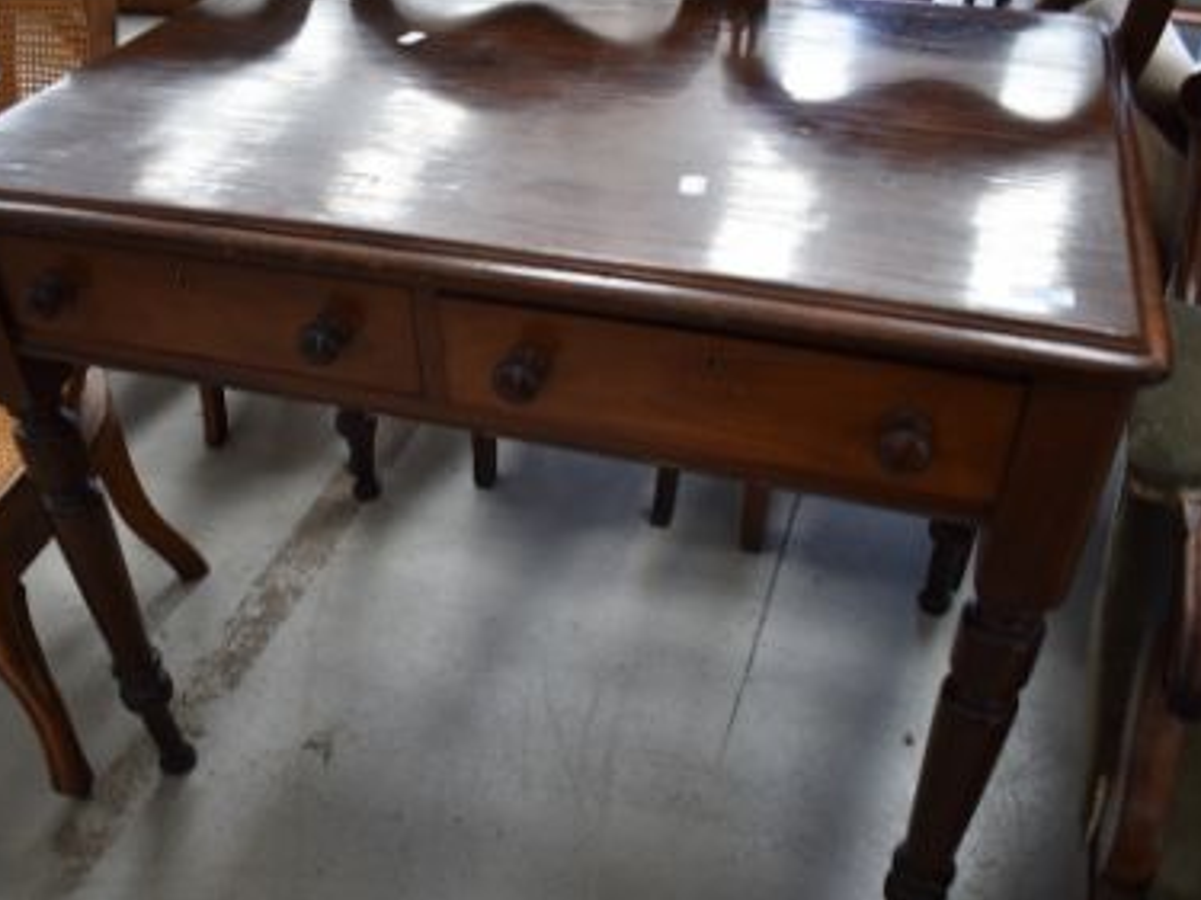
The estimated length of the drawer front at (735,401) is 436 millimetres.
The distance from the camera to the drawer front at (735,401) is 1134 millimetres.
